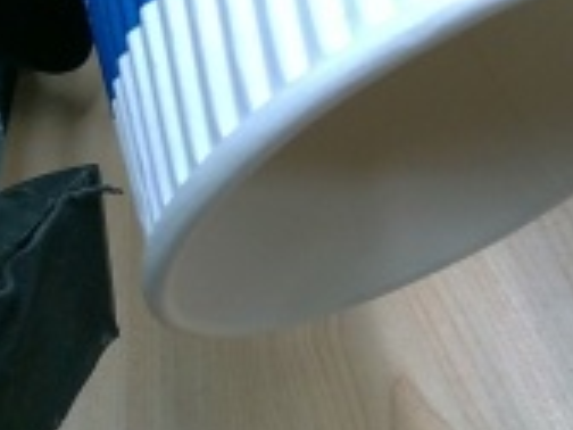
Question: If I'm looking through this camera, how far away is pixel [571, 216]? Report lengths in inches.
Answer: 8.8 in

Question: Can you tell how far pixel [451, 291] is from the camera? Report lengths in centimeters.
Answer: 21.7 cm

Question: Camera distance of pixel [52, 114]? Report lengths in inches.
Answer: 12.4 in

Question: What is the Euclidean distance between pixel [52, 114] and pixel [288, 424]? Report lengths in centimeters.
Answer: 17.7 cm

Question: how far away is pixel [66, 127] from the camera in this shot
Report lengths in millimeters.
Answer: 306 mm

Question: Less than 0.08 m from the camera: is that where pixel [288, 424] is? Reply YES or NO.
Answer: NO

